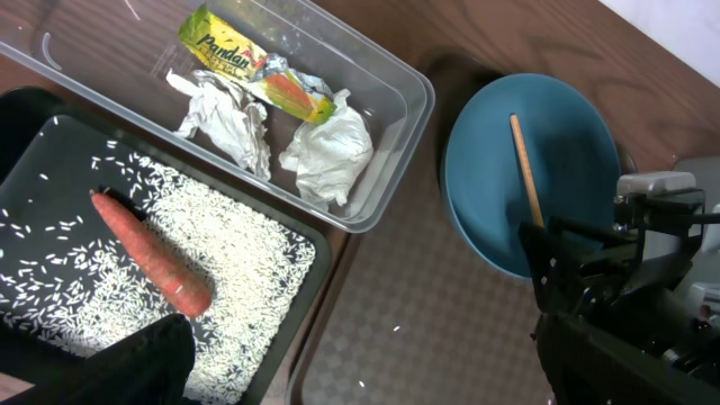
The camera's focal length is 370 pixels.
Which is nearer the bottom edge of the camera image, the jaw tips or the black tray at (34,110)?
the jaw tips
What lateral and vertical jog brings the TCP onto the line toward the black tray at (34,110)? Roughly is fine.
left: 25 centimeters, up: 1 centimeter
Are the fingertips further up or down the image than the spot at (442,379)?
up
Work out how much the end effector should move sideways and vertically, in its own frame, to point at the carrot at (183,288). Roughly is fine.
left: 14 centimeters, down: 12 centimeters
